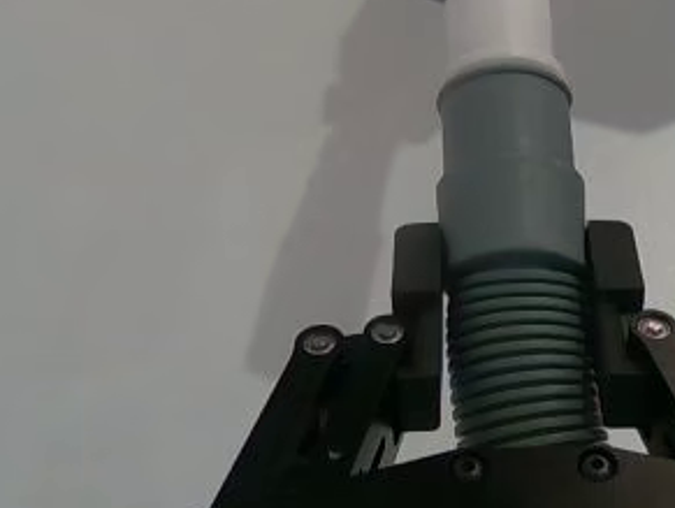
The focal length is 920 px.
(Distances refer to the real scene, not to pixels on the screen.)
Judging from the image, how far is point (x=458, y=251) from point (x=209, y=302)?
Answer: That's roughly 5.0 inches.
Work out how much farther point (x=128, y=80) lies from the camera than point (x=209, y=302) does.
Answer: Roughly 2.2 inches.
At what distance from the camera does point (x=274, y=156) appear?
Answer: The camera is 12.2 inches from point (x=274, y=156).
